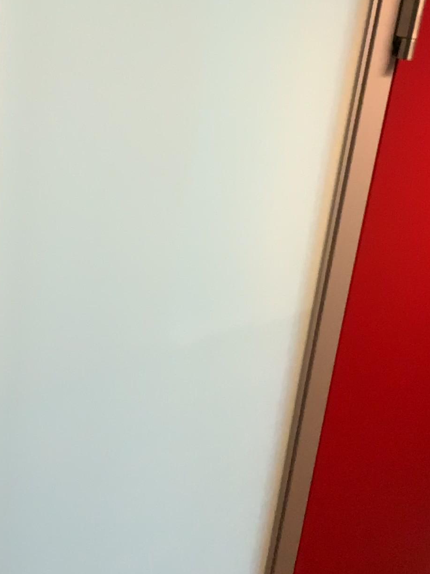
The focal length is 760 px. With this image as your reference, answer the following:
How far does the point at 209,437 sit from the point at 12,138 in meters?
0.48

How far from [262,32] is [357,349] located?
0.51m

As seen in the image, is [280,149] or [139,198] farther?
[280,149]

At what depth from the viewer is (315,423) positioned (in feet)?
3.55

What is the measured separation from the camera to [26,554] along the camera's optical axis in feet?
2.66

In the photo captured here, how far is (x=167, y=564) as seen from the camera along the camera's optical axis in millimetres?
990

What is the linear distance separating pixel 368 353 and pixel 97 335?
0.49 m

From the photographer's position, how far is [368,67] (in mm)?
860

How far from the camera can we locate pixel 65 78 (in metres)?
0.62

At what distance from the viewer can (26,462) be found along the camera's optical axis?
2.50 feet

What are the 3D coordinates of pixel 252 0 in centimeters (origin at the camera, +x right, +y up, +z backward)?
(4, 28, -72)

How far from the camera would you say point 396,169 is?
0.98 meters

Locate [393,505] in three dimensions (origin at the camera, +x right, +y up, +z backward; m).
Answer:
(0.32, -0.39, -1.37)

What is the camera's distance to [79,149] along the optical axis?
659 millimetres

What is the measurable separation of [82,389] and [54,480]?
10 cm

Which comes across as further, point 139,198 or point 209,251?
point 209,251

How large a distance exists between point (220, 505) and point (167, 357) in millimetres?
280

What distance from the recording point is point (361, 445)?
120 centimetres

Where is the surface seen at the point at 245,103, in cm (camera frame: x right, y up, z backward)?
(3, 19, -76)

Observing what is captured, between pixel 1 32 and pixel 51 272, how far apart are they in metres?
0.22
